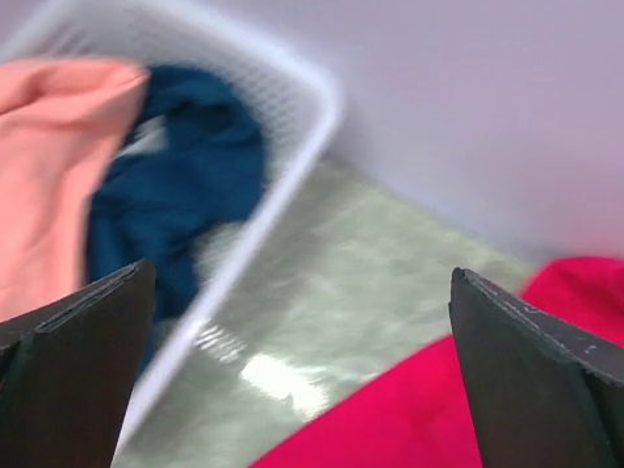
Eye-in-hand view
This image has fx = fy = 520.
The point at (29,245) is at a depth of 0.351 m.
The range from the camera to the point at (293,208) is 0.460 m.
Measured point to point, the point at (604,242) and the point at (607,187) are 0.066 m apart.
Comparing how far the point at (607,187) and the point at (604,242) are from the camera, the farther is the point at (604,242).
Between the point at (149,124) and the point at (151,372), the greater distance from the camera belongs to the point at (149,124).
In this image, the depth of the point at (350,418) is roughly 0.399 m.
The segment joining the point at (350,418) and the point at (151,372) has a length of 0.162 m.
